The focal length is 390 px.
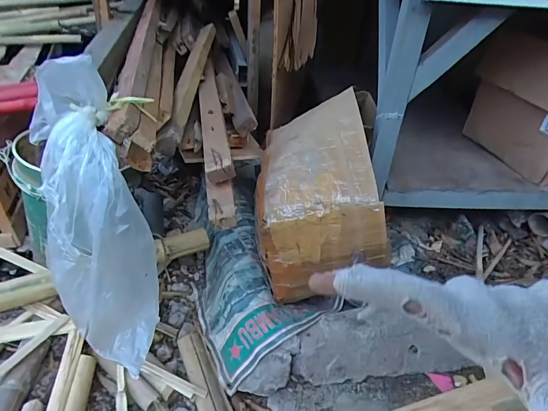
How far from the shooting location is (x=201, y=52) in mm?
1279

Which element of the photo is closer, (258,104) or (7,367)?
(7,367)

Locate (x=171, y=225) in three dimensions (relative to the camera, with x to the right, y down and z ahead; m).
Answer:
(-0.363, 0.072, 1.368)

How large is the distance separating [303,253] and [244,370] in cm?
29.8

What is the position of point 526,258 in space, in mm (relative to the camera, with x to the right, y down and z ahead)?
(840, 177, 1286)

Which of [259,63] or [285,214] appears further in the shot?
[259,63]

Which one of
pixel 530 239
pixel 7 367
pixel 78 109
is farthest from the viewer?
pixel 530 239

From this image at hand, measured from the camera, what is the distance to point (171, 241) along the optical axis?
3.542 ft

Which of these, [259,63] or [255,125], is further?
[259,63]

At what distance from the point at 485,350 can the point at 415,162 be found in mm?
995

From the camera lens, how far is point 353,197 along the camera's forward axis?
87.8 centimetres

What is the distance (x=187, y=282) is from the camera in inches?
46.69

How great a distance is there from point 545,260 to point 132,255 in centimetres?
128.9

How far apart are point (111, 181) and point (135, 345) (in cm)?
30.4

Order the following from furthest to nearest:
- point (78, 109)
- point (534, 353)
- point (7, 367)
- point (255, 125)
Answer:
point (255, 125) → point (7, 367) → point (78, 109) → point (534, 353)

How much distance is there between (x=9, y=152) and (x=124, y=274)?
1.815 ft

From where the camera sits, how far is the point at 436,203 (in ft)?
3.769

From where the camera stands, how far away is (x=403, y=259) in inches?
51.07

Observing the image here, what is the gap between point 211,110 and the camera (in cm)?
101.6

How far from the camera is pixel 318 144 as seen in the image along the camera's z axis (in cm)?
93.9

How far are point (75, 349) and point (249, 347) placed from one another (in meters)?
0.395

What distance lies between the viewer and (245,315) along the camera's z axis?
94.6cm

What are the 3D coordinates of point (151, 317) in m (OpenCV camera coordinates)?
(-0.233, 0.213, 0.737)
